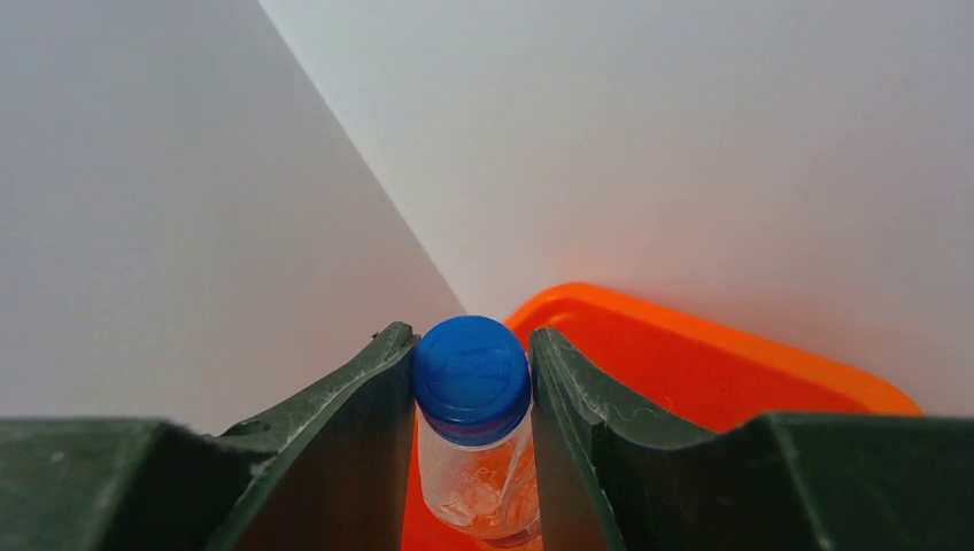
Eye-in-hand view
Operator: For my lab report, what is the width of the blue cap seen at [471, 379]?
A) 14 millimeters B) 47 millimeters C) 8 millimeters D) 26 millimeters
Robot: D
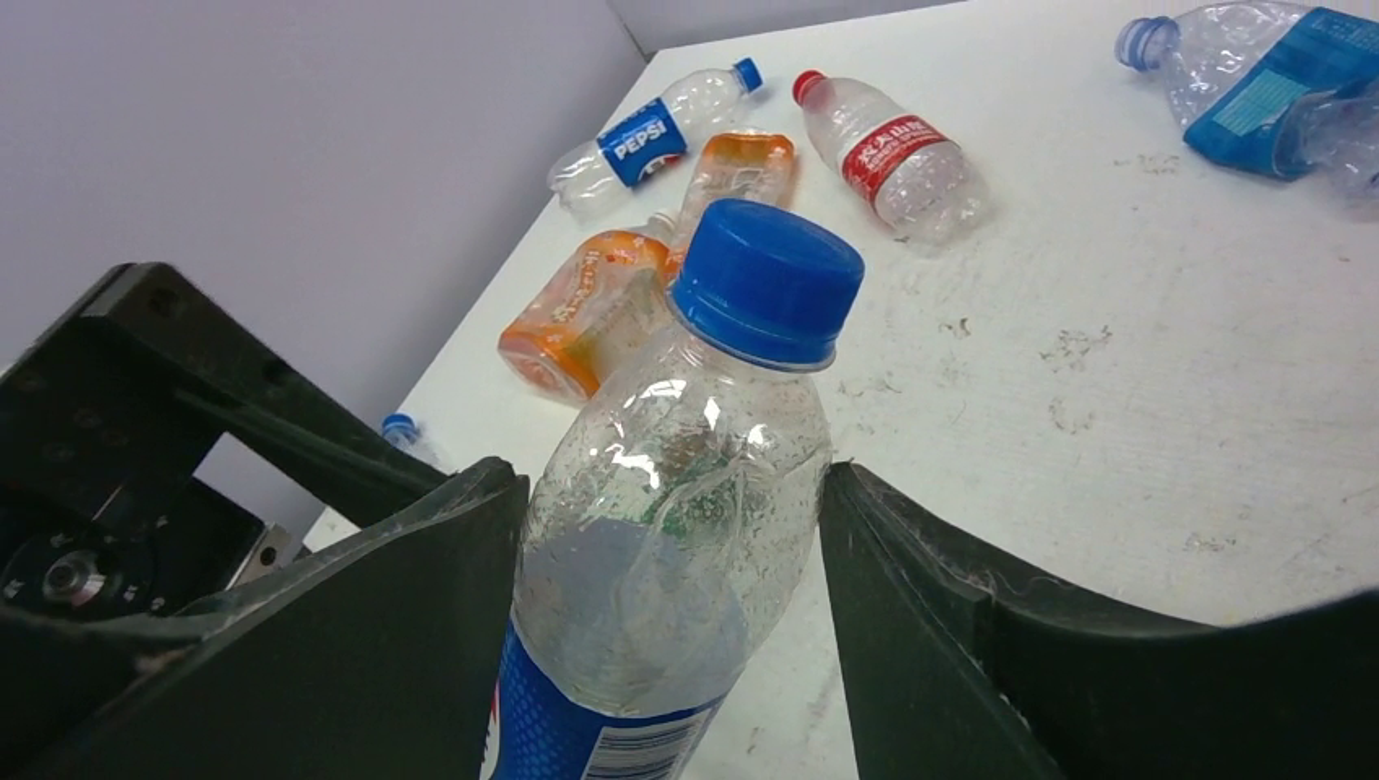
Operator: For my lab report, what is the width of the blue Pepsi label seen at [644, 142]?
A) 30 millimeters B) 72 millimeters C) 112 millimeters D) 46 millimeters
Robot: B
